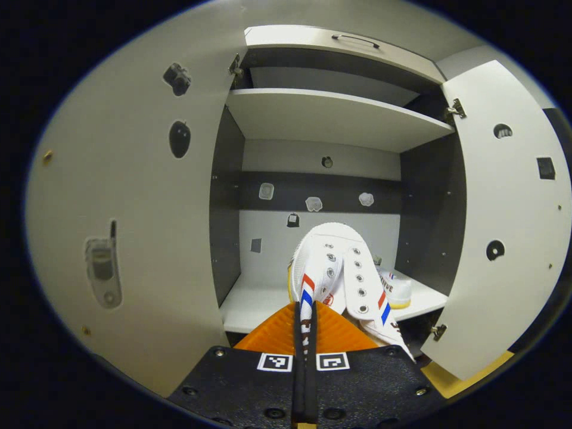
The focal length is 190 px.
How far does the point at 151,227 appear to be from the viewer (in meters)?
0.120

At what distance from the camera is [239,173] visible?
1.565 feet

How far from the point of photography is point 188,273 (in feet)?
0.577

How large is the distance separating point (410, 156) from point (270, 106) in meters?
0.408

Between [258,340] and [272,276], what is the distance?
447 millimetres

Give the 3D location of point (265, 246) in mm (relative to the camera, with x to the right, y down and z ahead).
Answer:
(-58, 99, 517)

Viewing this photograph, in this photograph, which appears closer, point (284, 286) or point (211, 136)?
point (211, 136)

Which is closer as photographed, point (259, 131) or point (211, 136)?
point (211, 136)

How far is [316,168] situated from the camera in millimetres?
493

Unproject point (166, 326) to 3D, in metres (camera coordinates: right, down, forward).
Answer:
(-0.108, 0.107, 0.113)

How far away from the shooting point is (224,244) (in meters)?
0.381

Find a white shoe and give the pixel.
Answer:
(335, 268)

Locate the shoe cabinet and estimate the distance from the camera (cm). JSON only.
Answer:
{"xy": [335, 119], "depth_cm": 34.1}

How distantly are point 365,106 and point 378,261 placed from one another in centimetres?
48.6

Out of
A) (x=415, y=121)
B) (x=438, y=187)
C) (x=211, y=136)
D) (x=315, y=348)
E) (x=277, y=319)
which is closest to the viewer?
(x=315, y=348)

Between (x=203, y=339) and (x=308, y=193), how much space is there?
1.433 ft

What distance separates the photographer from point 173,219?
153 millimetres

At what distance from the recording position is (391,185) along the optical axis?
49.4 cm

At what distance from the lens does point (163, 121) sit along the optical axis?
0.371 ft
